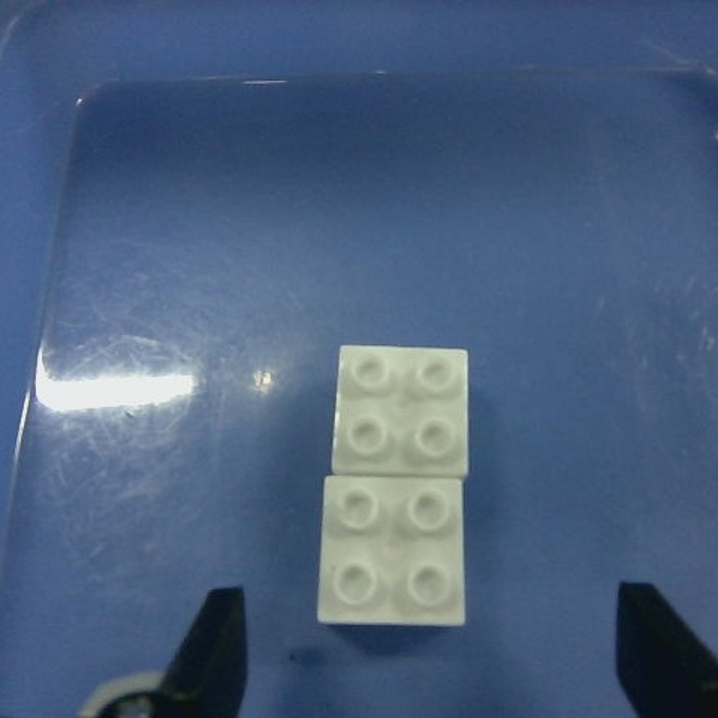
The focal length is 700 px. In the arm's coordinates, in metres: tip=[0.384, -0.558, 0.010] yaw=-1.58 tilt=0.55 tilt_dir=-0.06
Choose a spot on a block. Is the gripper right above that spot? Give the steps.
Block: pixel (392, 534)
Going straight down, the gripper lands at: (428, 609)
Error right in the picture: about -0.008 m
Error up in the picture: about 0.015 m
Picture right, in the arm's axes = (cos(yaw), sin(yaw)) = (cos(-1.58), sin(-1.58)) = (-0.009, -1.000)
Picture up, in the arm's axes = (-sin(yaw), cos(yaw)) = (1.000, -0.009)
Move = error right * picture right + error up * picture up = -0.008 * (-0.009, -1.000) + 0.015 * (1.000, -0.009) = (0.015, 0.008) m
Target = tip + move = (0.384, -0.558) + (0.015, 0.008) = (0.399, -0.550) m
Distance to move = sqrt(0.015^2 + 0.008^2) = 0.017 m
Lined up (within 0.02 m)? 0.017 < 0.02, so yes
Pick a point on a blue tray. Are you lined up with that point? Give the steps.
Blue tray: pixel (186, 198)
Going straight down, the gripper lands at: (428, 609)
Error right in the picture: about -0.068 m
Error up in the picture: about 0.121 m
Picture right, in the arm's axes = (cos(yaw), sin(yaw)) = (cos(-1.58), sin(-1.58)) = (-0.009, -1.000)
Picture up, in the arm's axes = (-sin(yaw), cos(yaw)) = (1.000, -0.009)
Move = error right * picture right + error up * picture up = -0.068 * (-0.009, -1.000) + 0.121 * (1.000, -0.009) = (0.122, 0.067) m
Target = tip + move = (0.384, -0.558) + (0.122, 0.067) = (0.506, -0.491) m
Distance to move = sqrt(0.122^2 + 0.067^2) = 0.139 m
Lined up (within 0.02 m)? 0.139 >= 0.02, so no
